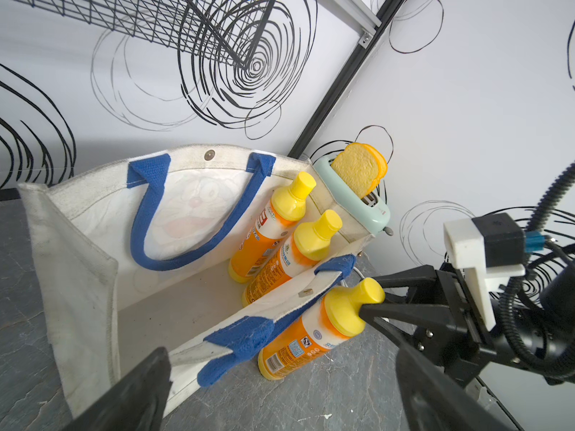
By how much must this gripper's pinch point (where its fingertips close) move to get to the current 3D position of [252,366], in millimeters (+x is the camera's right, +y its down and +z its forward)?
(-53, 171, 281)

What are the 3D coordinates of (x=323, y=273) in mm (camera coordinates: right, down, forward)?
(40, 60, 265)

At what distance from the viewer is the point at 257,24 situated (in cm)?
44.7

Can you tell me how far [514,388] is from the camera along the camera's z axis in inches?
24.54

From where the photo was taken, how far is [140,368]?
78mm

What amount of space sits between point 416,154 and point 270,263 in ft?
1.70

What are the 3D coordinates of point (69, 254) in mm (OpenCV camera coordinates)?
(-149, 25, 161)

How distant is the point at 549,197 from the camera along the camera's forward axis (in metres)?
0.19

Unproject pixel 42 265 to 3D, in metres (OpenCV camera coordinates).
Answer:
(-0.185, 0.035, 0.177)

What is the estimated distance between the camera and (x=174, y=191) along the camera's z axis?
0.27 meters

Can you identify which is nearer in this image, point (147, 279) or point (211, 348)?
point (211, 348)

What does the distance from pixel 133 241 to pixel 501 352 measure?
0.36m

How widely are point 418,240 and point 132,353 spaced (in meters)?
0.70

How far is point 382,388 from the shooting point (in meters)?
0.48

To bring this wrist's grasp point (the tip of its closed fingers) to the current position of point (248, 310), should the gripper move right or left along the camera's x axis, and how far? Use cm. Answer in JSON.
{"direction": "left", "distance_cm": 3.4}

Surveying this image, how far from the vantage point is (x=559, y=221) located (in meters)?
0.52

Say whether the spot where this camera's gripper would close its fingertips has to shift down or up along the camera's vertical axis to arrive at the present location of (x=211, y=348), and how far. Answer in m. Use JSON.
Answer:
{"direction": "down", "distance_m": 0.028}

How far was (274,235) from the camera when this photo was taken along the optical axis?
1.171ft

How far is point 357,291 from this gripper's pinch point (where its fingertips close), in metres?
0.18

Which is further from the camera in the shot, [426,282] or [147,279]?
[147,279]

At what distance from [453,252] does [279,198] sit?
0.20m

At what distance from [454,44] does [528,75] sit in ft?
0.52

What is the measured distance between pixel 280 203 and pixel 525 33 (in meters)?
0.60

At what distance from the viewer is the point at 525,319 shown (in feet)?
0.74

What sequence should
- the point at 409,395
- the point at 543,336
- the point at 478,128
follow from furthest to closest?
the point at 478,128, the point at 543,336, the point at 409,395

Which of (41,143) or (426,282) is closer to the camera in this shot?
(426,282)

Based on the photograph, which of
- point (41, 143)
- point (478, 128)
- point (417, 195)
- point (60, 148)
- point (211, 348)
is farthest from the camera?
point (417, 195)
